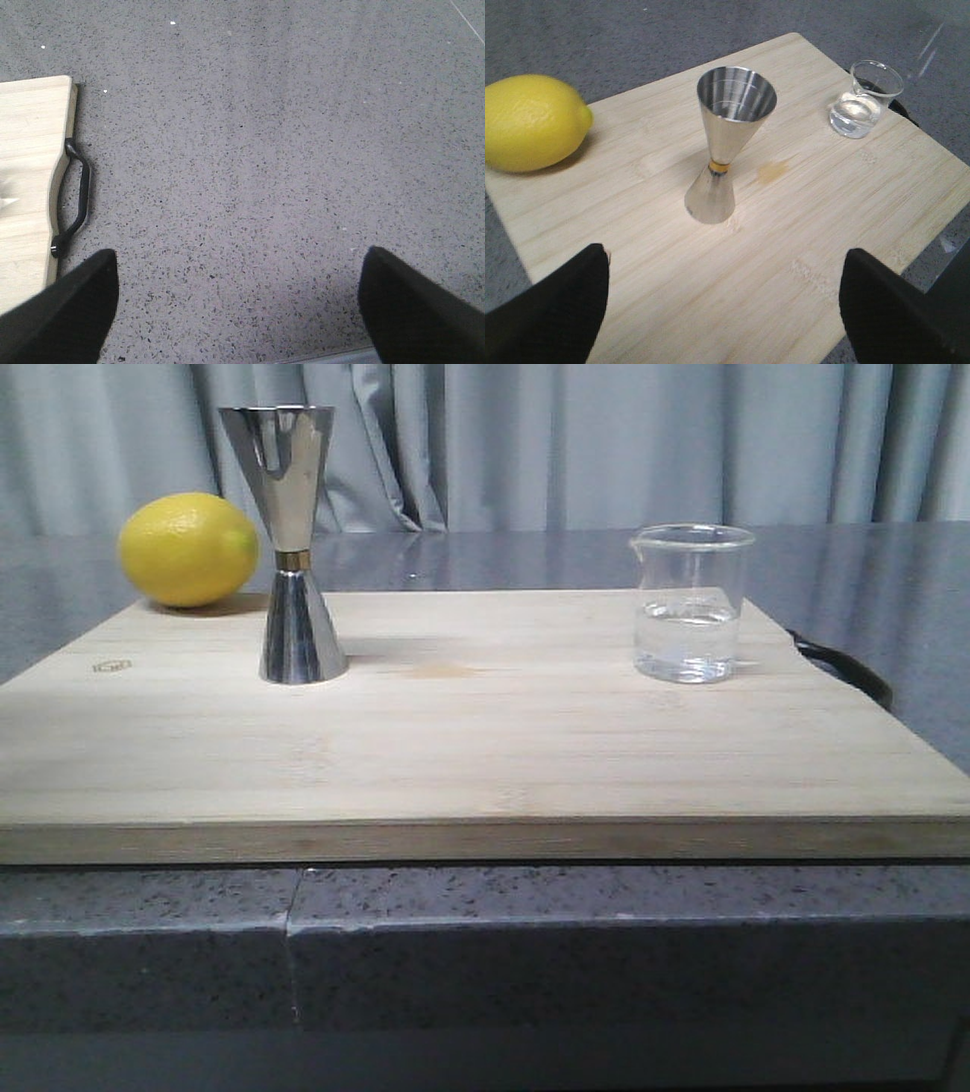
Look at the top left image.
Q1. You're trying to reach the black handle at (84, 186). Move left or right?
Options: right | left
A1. left

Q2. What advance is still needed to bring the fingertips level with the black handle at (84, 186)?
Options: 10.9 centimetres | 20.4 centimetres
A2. 20.4 centimetres

